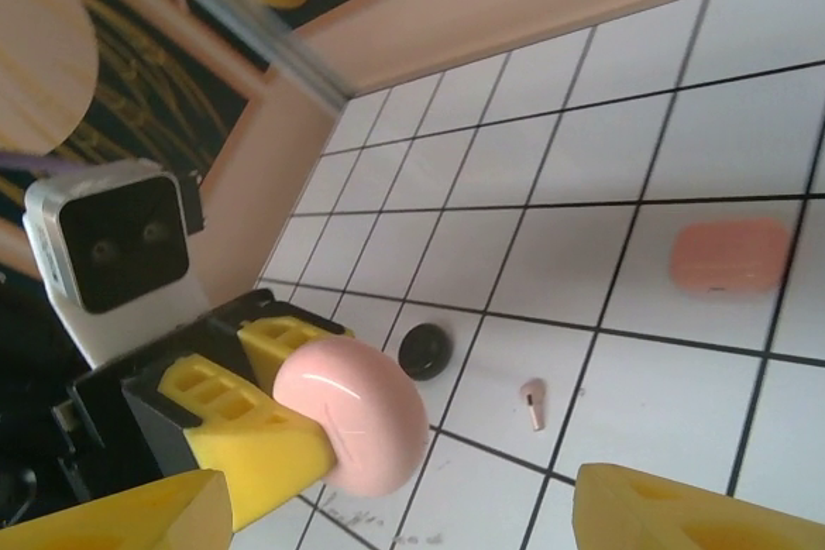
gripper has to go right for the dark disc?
yes
